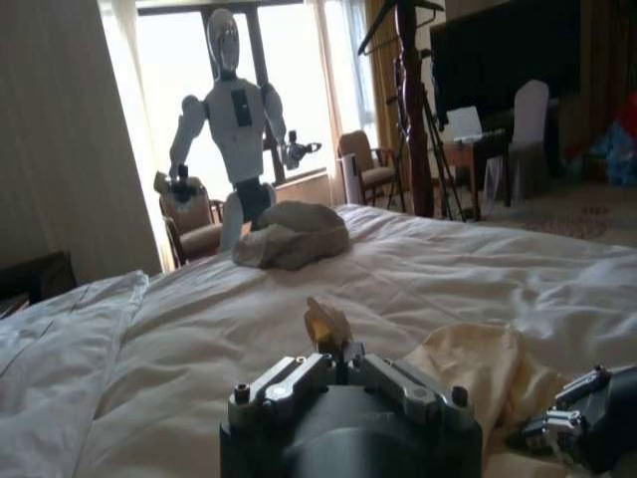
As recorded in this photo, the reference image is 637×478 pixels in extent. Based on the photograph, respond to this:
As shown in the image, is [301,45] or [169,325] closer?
[169,325]

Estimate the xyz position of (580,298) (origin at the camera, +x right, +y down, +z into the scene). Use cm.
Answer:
(43.5, 7.2, 54.3)

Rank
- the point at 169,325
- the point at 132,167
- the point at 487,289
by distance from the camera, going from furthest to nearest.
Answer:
the point at 132,167 > the point at 169,325 > the point at 487,289

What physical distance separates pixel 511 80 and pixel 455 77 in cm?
64.2

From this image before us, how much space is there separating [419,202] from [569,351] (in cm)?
101.1

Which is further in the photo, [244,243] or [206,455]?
[244,243]

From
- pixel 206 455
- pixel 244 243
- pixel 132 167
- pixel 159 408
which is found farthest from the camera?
pixel 132 167

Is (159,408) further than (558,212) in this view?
No

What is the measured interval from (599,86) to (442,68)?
167.3cm

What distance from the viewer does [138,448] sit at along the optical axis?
47.2 cm

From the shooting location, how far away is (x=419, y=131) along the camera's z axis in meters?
1.422

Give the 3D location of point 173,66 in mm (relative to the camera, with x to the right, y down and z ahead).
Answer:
(-1828, -1601, 3921)

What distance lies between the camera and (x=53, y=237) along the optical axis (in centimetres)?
260.2

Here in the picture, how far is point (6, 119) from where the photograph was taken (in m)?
2.465

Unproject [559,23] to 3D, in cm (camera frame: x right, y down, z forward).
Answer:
(258.9, -178.9, 352.3)

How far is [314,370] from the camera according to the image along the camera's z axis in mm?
146

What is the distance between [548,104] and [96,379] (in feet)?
14.970

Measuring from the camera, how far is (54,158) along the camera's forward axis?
260.5cm

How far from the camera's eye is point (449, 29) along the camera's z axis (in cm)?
411.0

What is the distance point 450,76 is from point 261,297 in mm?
4160

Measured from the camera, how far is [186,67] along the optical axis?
400.3 cm

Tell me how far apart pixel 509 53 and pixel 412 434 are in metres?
4.632

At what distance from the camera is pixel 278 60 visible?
4558mm
